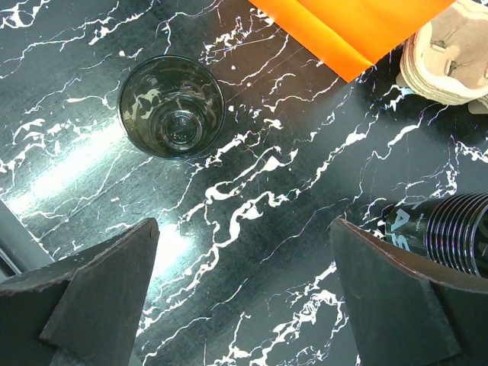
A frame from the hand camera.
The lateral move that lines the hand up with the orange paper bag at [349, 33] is 106 millimetres to the right.
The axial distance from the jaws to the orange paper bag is 227 millimetres.
